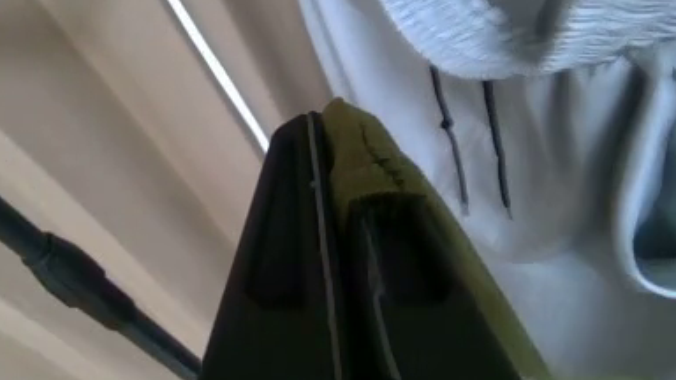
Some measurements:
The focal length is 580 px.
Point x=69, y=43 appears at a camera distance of forty-six centimetres.
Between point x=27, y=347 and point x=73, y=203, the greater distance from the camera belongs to point x=27, y=347.
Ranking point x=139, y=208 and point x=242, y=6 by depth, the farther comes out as point x=139, y=208.
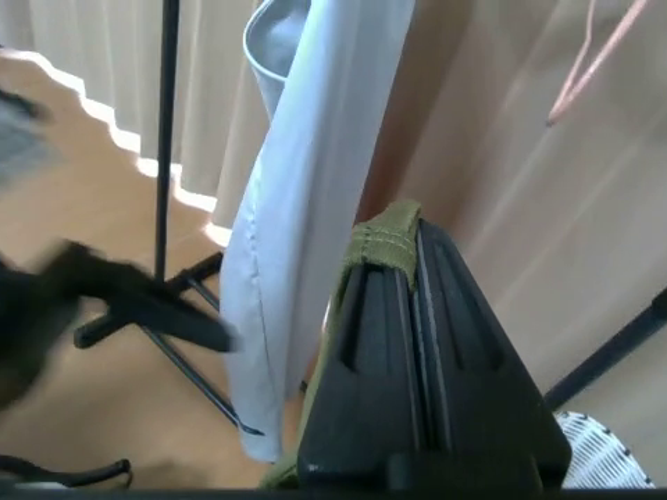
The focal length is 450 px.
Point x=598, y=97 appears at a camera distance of fifty-two centimetres.
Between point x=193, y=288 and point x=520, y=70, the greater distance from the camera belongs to point x=193, y=288.
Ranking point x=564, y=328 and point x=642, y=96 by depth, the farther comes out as point x=564, y=328.
